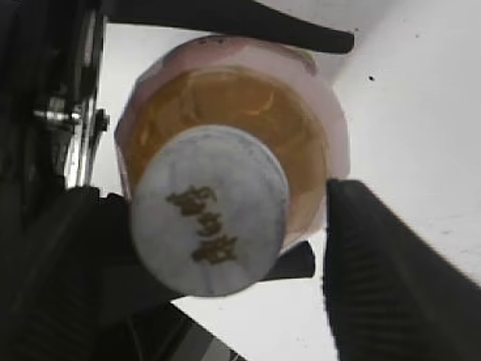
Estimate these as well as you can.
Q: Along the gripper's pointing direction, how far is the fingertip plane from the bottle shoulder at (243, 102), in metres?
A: Estimated 0.034 m.
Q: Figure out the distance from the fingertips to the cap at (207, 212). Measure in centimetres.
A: About 0.8 cm.
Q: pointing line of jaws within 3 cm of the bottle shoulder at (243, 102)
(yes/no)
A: Yes
